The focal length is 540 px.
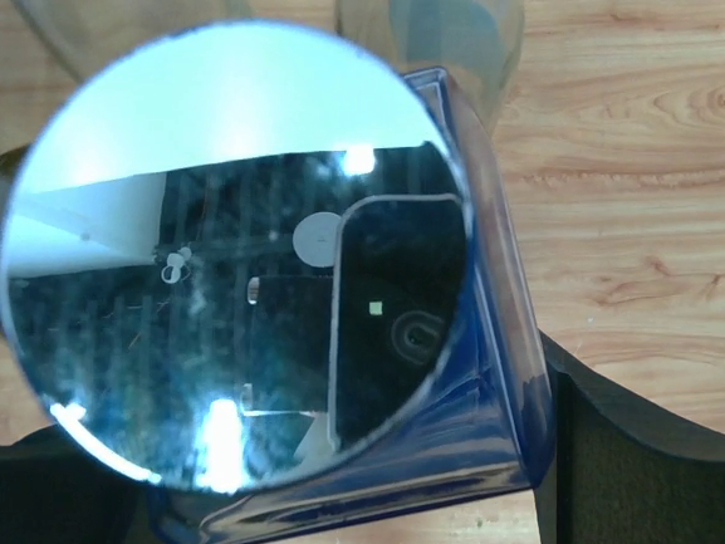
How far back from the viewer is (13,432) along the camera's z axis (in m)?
0.38

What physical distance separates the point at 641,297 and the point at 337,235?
1.100 ft

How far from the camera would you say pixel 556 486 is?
0.327 feet

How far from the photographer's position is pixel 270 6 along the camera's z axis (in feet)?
1.25

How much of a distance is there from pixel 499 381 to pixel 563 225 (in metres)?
0.29

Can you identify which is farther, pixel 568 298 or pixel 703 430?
pixel 568 298

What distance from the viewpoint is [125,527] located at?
73 mm

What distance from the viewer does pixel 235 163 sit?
0.205ft

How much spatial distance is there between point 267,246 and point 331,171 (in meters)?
0.01

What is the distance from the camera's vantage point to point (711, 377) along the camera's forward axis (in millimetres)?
330

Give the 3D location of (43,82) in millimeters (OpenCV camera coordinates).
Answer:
(-220, -132, 397)

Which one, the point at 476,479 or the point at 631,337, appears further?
the point at 631,337

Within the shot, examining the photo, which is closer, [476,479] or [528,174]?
[476,479]

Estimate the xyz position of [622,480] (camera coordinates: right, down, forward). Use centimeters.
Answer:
(3.4, 2.7, 6.7)

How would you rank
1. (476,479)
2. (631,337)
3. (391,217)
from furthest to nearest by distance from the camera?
(631,337), (476,479), (391,217)

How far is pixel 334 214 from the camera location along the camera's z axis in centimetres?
6.1

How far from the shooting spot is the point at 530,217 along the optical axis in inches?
13.81

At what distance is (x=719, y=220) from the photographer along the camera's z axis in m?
0.34

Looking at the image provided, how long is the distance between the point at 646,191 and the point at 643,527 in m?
0.33

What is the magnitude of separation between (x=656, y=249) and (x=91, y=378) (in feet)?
1.18

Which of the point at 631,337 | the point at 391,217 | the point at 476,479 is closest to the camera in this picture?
the point at 391,217

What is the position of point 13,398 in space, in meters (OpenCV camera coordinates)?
(-0.229, 0.084, 0.381)

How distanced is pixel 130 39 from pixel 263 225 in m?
0.19
